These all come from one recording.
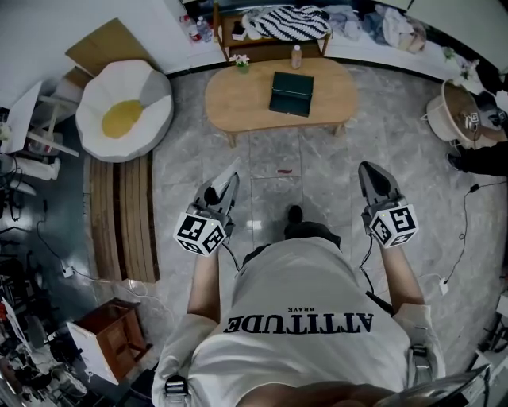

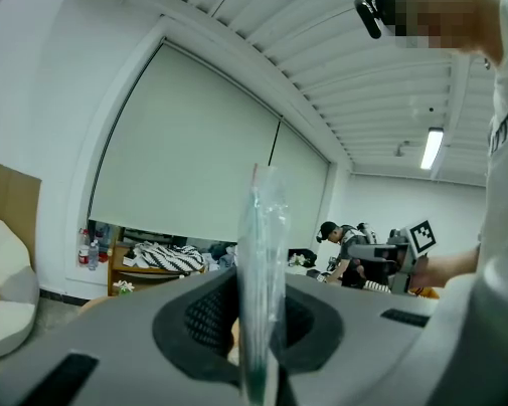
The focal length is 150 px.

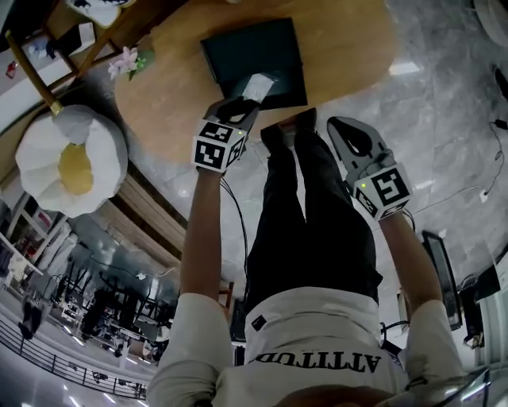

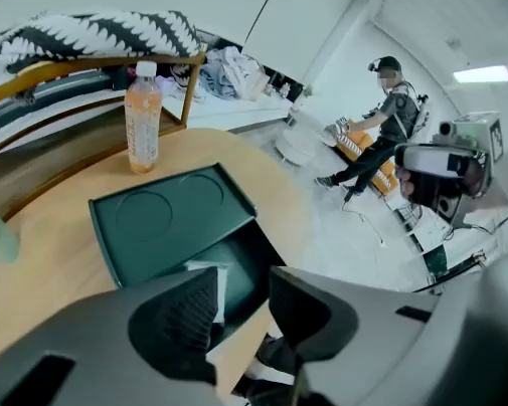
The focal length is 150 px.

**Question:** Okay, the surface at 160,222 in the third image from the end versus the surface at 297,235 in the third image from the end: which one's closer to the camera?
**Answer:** The surface at 160,222 in the third image from the end

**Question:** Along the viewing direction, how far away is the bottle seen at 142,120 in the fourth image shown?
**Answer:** 0.2 m

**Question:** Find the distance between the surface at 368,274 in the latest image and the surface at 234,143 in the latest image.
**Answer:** 1.6 m

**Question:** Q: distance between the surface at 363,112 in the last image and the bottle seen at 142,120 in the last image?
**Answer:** 3.9 m

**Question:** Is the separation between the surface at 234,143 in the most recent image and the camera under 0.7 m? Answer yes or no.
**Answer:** Yes

